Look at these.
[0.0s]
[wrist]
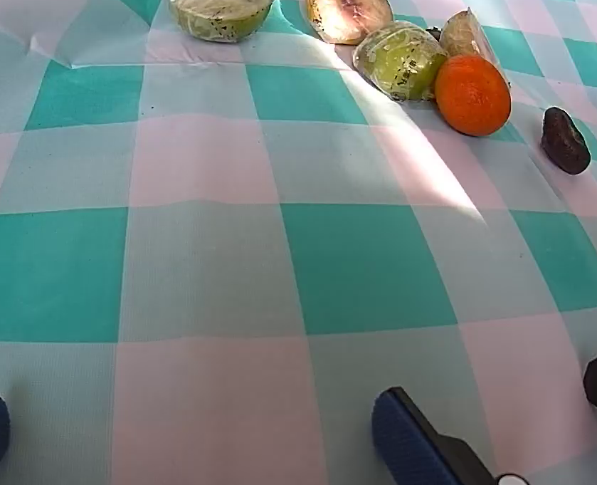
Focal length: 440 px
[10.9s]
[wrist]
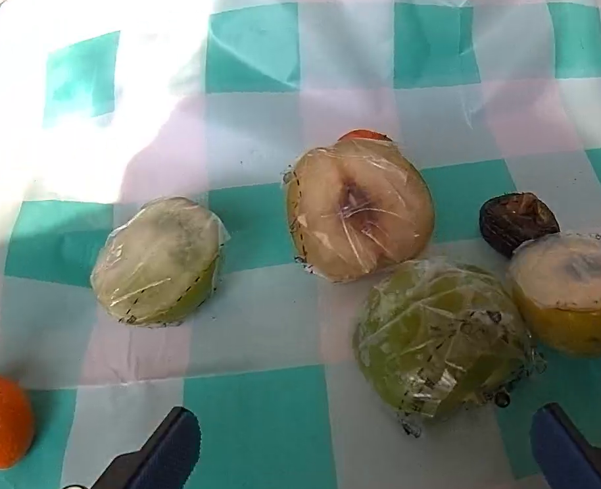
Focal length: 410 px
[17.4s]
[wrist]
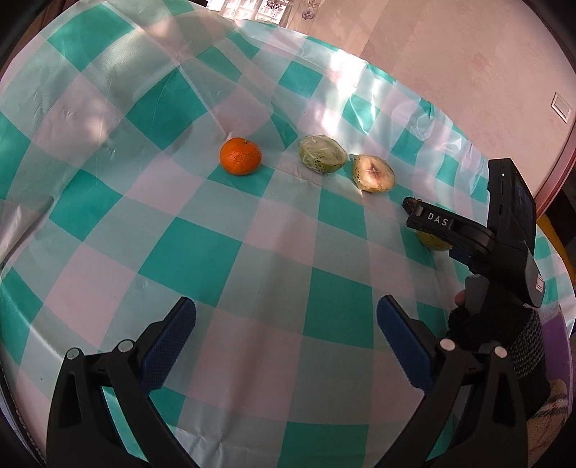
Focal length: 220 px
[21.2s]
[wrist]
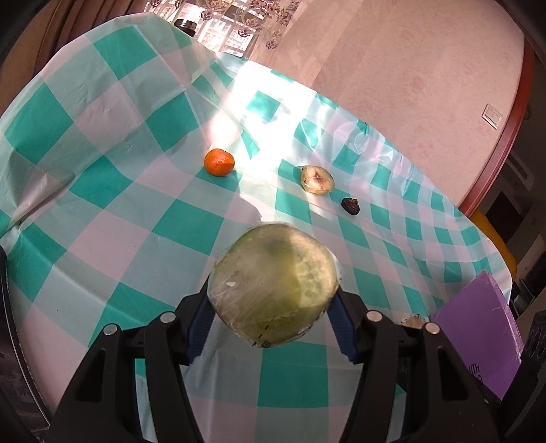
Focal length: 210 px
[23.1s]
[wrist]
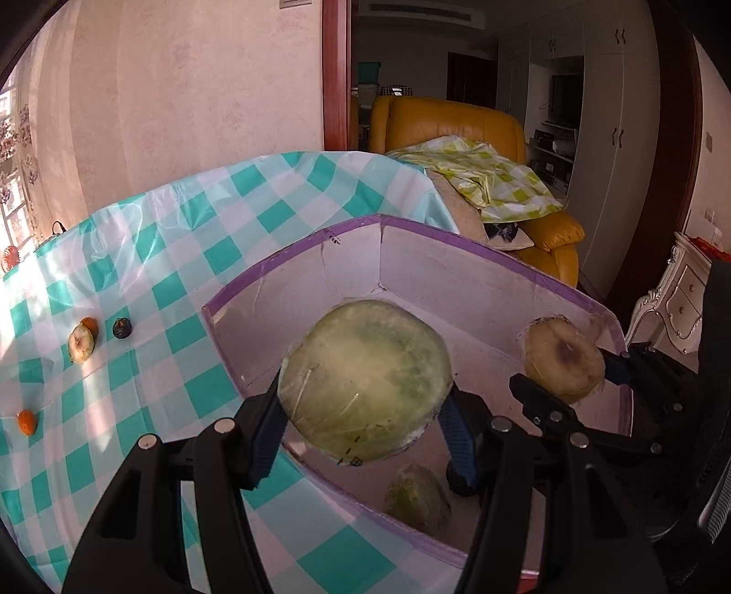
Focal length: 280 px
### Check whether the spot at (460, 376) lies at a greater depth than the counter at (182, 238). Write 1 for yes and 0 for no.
0

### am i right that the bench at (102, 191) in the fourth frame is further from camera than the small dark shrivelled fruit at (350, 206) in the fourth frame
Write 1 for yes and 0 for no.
0

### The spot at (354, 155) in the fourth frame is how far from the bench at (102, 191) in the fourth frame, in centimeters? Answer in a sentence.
The segment joining the bench at (102, 191) in the fourth frame and the spot at (354, 155) in the fourth frame has a length of 47.7 cm.

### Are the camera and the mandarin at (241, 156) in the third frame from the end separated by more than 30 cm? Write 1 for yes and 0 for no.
0

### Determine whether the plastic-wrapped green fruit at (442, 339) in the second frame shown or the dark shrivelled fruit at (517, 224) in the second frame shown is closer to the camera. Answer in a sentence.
Comparing how far the plastic-wrapped green fruit at (442, 339) in the second frame shown and the dark shrivelled fruit at (517, 224) in the second frame shown are from the camera, the nearer is the plastic-wrapped green fruit.

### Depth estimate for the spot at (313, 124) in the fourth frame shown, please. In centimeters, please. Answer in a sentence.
The estimated depth of the spot at (313, 124) in the fourth frame shown from the camera is 41.0 cm.

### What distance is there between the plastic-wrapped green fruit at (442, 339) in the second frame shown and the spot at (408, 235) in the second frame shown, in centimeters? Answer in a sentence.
The distance separating the plastic-wrapped green fruit at (442, 339) in the second frame shown and the spot at (408, 235) in the second frame shown is roughly 6.0 cm.

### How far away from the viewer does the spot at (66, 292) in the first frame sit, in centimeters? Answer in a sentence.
The spot at (66, 292) in the first frame is at a depth of 12.4 cm.

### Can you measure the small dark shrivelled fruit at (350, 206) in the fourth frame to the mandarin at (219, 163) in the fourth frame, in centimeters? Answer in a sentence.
The vector from the small dark shrivelled fruit at (350, 206) in the fourth frame to the mandarin at (219, 163) in the fourth frame has a length of 24.9 cm.

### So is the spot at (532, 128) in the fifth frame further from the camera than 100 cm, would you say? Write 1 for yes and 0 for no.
1

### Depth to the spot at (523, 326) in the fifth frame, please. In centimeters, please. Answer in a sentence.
In camera coordinates, the spot at (523, 326) in the fifth frame has a depth of 27.9 cm.

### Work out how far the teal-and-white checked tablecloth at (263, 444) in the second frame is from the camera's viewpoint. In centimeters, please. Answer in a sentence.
From the look of it, the teal-and-white checked tablecloth at (263, 444) in the second frame is 12.6 cm from the camera.

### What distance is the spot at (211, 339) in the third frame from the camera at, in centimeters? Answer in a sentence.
Seen from the camera, the spot at (211, 339) in the third frame lies at a depth of 11.1 cm.

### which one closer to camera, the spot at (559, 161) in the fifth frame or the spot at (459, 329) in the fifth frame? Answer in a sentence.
Between the spot at (459, 329) in the fifth frame and the spot at (559, 161) in the fifth frame, the nearer to the camera turns out to be the spot at (459, 329) in the fifth frame.

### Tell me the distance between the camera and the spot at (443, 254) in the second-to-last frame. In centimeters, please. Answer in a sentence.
The distance between the lens and the spot at (443, 254) in the second-to-last frame is 39.5 cm.

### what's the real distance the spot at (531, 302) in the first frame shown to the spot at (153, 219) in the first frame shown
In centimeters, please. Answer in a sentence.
The direct distance between the spot at (531, 302) in the first frame shown and the spot at (153, 219) in the first frame shown works out to 15.2 cm.

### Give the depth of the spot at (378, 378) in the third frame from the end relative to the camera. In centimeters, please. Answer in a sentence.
The spot at (378, 378) in the third frame from the end has a depth from the camera of 12.3 cm.

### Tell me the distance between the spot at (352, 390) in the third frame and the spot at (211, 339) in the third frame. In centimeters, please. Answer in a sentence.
As the crow flies, the spot at (352, 390) in the third frame to the spot at (211, 339) in the third frame is 9.4 cm.

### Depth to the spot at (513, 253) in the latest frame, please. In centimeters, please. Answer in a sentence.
The depth at the spot at (513, 253) in the latest frame is 93.4 cm.

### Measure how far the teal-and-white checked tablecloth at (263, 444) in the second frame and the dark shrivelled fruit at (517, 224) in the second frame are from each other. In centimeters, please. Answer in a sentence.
The direct distance between the teal-and-white checked tablecloth at (263, 444) in the second frame and the dark shrivelled fruit at (517, 224) in the second frame works out to 13.8 cm.

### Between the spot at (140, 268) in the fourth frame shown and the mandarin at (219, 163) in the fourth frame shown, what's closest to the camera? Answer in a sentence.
Of the spot at (140, 268) in the fourth frame shown and the mandarin at (219, 163) in the fourth frame shown, the shallower in depth is the spot at (140, 268) in the fourth frame shown.

